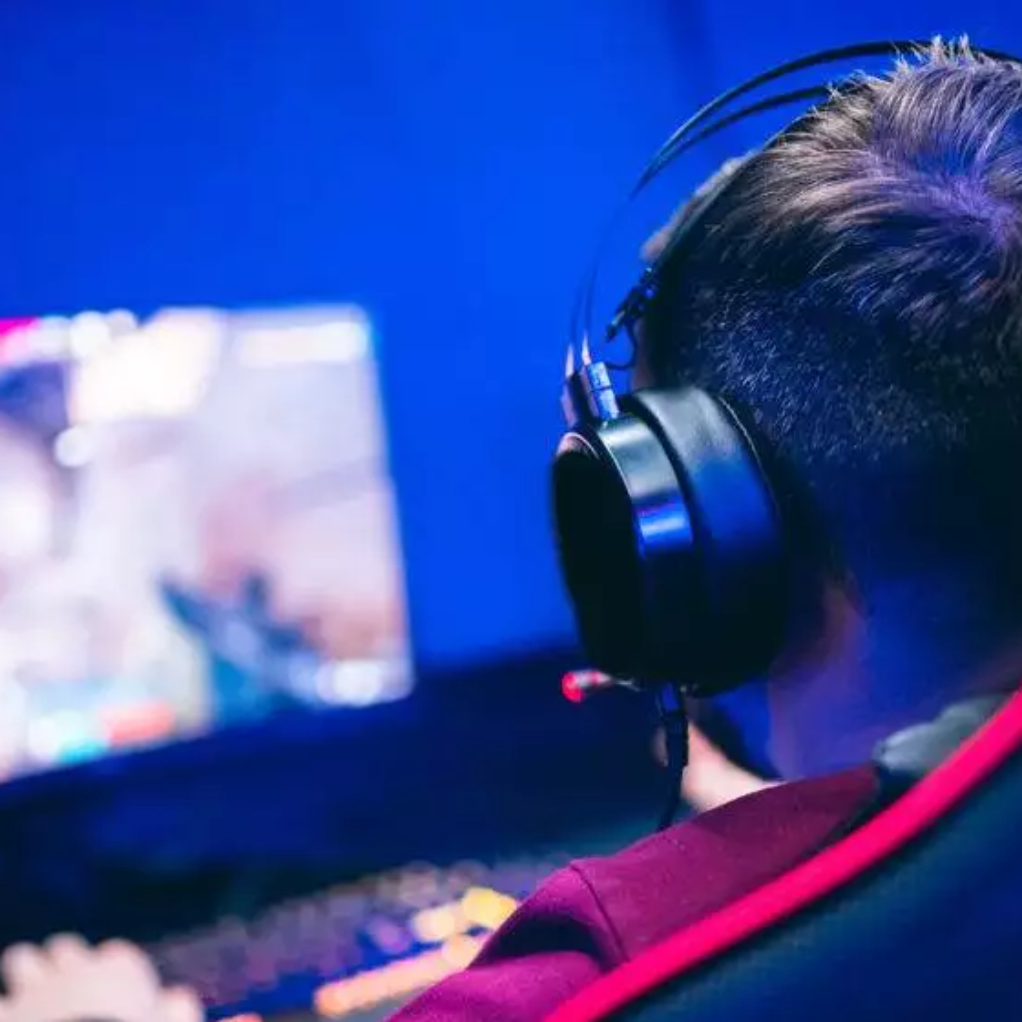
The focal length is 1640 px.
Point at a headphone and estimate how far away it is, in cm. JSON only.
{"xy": [701, 457], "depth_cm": 55.9}
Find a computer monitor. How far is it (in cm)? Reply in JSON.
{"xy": [30, 542], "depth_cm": 95.9}
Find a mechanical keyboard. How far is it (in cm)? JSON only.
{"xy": [329, 971], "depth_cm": 87.2}
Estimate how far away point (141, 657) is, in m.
1.001
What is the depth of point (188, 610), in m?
1.012
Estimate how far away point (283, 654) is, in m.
1.055
